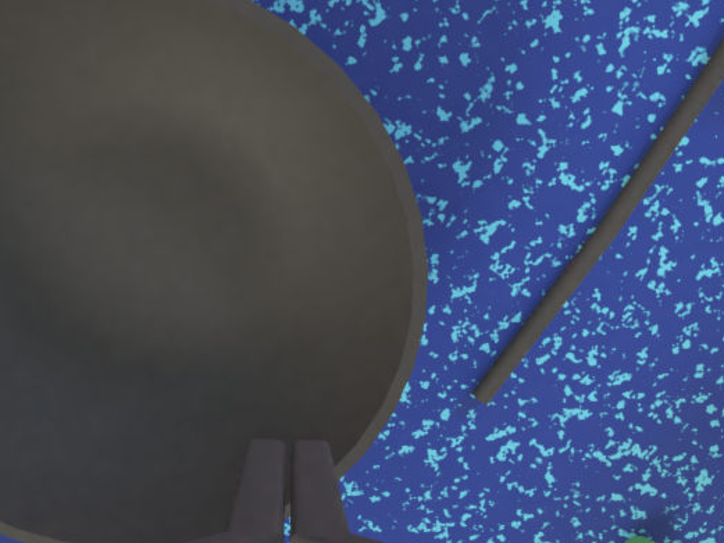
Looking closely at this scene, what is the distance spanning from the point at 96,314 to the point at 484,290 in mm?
98

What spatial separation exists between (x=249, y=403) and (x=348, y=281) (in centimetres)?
4.1

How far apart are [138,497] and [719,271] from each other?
0.156 metres

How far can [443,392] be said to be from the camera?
205 millimetres

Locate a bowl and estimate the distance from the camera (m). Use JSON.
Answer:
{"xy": [104, 253], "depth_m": 0.179}

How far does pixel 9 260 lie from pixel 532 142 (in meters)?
0.130

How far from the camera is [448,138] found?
0.183 m

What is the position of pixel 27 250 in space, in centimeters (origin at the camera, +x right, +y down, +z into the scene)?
(-8.1, -0.5, 17.7)

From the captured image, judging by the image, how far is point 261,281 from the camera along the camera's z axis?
186mm

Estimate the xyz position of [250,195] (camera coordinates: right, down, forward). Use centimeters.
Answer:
(-2.6, -1.8, 17.8)

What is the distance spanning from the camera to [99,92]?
165mm

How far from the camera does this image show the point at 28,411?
18.1 centimetres

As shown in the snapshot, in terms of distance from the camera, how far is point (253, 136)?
0.561ft

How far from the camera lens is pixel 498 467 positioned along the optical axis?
21.3 centimetres

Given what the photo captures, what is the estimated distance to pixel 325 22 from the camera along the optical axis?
17.2cm
